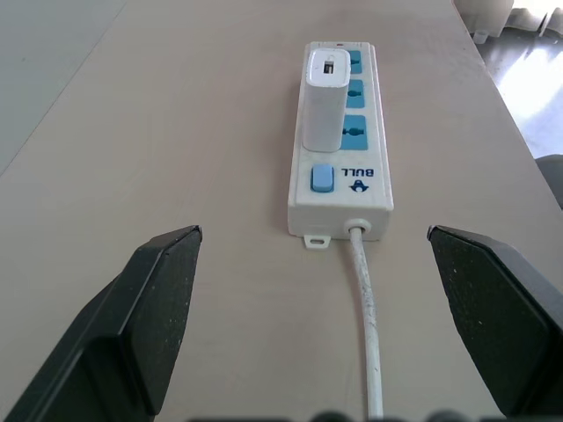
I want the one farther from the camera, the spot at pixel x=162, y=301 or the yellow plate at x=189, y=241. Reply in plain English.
I can't spot any yellow plate.
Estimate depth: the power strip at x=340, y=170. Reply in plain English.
Roughly 19.1cm.
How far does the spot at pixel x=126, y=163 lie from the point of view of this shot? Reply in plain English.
Estimated at 24.6cm.
